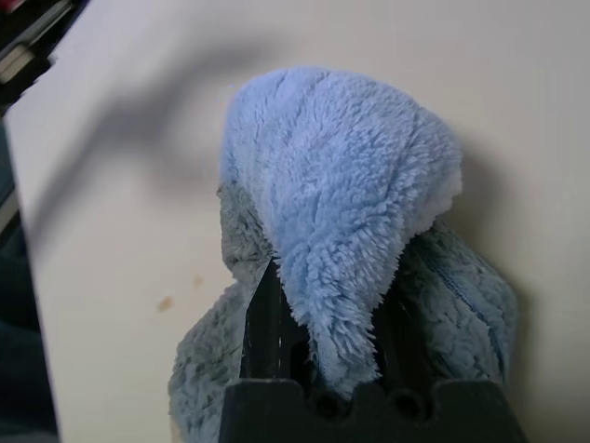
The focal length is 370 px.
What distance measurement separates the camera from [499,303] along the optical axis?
9.8cm

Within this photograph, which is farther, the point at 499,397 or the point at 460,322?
the point at 460,322

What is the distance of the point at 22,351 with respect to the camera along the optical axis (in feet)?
1.445

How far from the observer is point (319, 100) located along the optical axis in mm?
89

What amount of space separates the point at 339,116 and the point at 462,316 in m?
0.060

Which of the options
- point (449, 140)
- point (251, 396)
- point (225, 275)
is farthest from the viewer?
point (225, 275)

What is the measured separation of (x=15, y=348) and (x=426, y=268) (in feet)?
1.716

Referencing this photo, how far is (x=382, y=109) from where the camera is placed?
84mm

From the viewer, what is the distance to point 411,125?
0.274ft

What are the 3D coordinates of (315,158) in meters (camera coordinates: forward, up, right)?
(0.082, 0.014, 0.004)

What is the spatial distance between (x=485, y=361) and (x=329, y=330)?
48 mm

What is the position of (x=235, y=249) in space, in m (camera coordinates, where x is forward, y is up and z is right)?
(0.117, -0.009, -0.019)

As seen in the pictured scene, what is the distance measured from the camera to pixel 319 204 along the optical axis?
7.8cm

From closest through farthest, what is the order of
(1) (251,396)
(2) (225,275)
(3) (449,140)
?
(1) (251,396) < (3) (449,140) < (2) (225,275)

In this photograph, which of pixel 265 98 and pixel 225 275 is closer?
pixel 265 98

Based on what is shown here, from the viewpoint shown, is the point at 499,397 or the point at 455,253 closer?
the point at 499,397

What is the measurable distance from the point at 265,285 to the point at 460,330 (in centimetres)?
5.1

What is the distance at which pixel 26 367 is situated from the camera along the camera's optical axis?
43.3 cm

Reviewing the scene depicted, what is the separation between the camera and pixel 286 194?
83 millimetres

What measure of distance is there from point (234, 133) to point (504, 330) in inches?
3.54

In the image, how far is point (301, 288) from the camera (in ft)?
0.251

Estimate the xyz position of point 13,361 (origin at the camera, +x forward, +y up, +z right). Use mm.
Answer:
(428, -168, -337)
